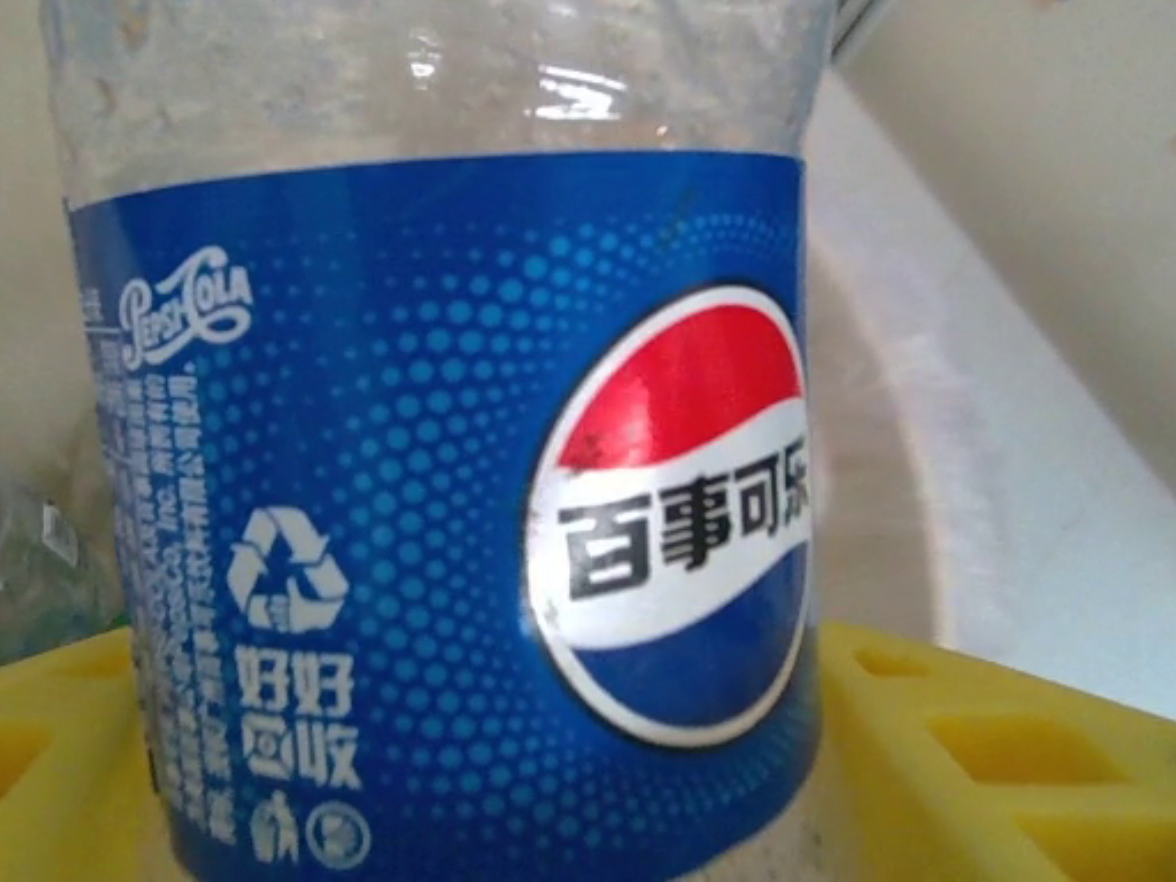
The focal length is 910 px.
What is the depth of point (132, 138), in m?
0.06
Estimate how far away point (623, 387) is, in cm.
5.7
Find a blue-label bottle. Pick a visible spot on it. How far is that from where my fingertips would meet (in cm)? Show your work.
Where the fingertips would meet: pixel (498, 665), depth ≈ 9.4 cm
Blue-label bottle: pixel (439, 472), depth ≈ 5.4 cm
Ahead = object depth - fingertip depth = 5.4 - 9.4 = -4.0 cm
Right of the fingertips ≈ -0.4 cm
Down from the fingertips ≈ -2.6 cm
Straight-line distance = √(ahead² + right² + down²) = √((-4.0)² + (-0.4)² + (-2.6)²) = 4.8 cm
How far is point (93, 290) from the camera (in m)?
0.06
